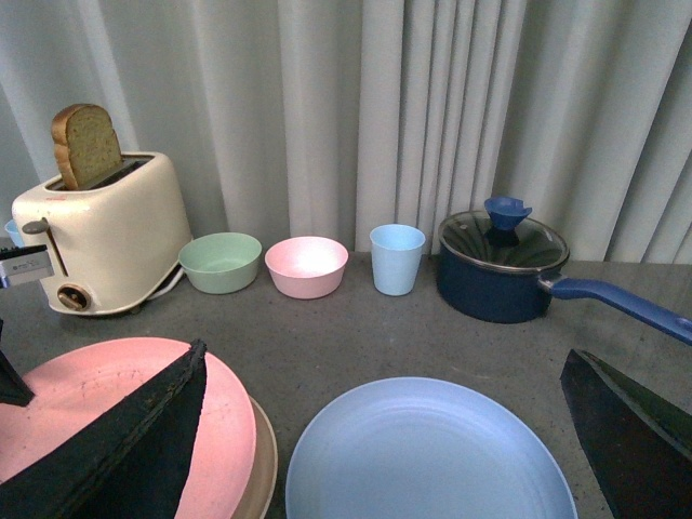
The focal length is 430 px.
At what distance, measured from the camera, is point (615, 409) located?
8.2 centimetres

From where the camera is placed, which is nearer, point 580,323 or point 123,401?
point 123,401

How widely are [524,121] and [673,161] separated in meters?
0.219

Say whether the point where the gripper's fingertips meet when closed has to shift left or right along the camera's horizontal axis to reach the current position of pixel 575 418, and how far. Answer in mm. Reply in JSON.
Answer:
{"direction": "right", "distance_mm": 43}

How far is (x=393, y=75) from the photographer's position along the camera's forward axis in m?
0.561

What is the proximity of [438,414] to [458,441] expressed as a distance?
0.032 m

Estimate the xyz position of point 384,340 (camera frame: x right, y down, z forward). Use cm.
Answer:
(4.7, 9.3, 53.3)

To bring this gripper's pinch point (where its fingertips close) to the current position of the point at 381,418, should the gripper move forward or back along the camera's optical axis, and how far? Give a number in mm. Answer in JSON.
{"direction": "forward", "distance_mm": 313}

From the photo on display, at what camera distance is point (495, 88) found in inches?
22.58

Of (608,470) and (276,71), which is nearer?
(608,470)

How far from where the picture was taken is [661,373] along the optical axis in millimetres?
485

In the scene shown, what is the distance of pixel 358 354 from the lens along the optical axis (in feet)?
1.678

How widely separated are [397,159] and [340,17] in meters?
0.204

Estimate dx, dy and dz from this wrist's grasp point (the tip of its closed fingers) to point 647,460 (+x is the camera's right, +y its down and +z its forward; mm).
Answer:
(45, 12, -25)

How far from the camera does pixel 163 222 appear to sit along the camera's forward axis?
618 mm

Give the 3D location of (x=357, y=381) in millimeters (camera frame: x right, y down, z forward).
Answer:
(12, 128, 474)

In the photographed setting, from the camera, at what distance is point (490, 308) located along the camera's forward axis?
1.815ft

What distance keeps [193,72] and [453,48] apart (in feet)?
1.178

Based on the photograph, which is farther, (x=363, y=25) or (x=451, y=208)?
(x=451, y=208)

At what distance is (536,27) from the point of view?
0.562 metres

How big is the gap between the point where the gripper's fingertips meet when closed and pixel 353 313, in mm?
482

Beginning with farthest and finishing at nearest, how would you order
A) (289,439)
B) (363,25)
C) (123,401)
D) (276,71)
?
(276,71) > (363,25) > (289,439) > (123,401)

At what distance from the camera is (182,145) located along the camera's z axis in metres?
0.681

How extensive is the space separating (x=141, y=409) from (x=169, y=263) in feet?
1.968

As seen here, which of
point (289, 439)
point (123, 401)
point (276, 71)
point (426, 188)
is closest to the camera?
point (123, 401)

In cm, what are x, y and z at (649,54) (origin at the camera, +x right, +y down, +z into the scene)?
(38.6, -26.8, 54.4)

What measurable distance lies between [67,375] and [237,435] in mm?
169
